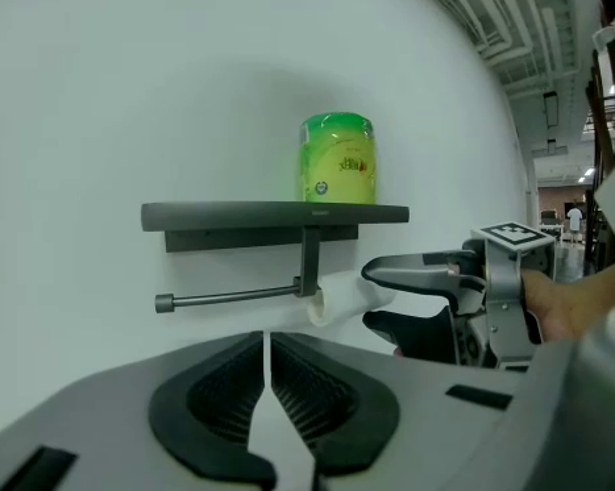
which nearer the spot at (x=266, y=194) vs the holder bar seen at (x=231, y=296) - the holder bar seen at (x=231, y=296)
